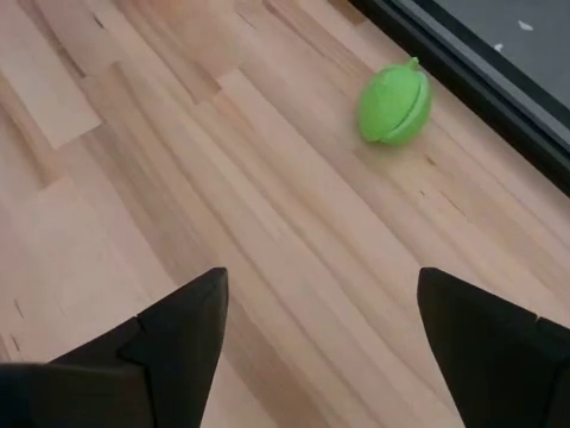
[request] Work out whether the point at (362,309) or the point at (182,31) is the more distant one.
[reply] The point at (182,31).
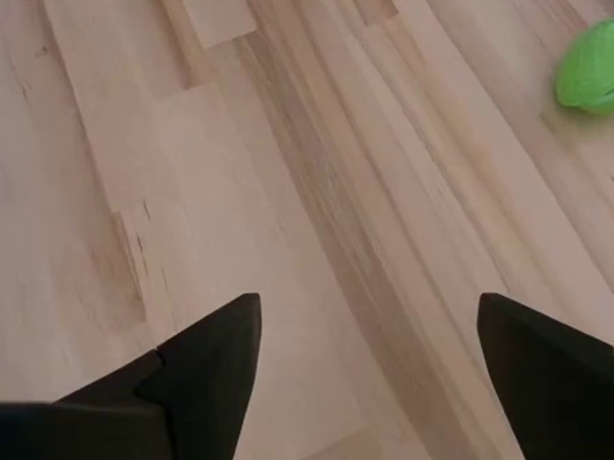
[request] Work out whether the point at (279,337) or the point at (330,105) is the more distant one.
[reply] The point at (330,105).
